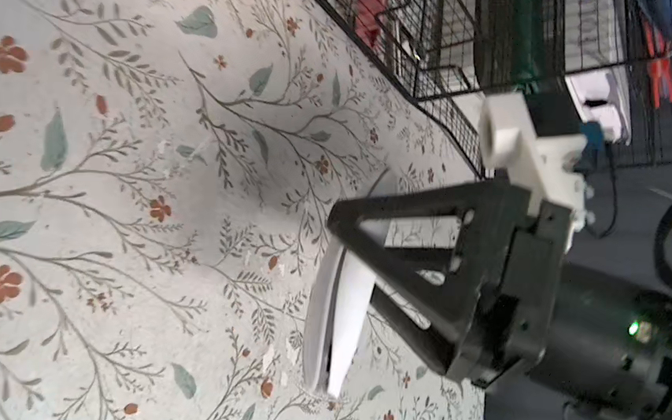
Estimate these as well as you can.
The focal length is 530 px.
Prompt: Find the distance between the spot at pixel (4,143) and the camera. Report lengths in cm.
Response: The camera is 23.0 cm from the spot at pixel (4,143).

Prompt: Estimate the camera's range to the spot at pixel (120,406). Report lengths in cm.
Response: Approximately 27.5 cm.

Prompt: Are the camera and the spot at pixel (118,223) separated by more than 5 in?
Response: yes

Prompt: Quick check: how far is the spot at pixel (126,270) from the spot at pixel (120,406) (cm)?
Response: It's about 6.4 cm.

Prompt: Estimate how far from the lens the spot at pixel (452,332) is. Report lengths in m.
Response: Somewhere near 0.211 m.

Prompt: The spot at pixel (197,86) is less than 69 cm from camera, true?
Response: yes

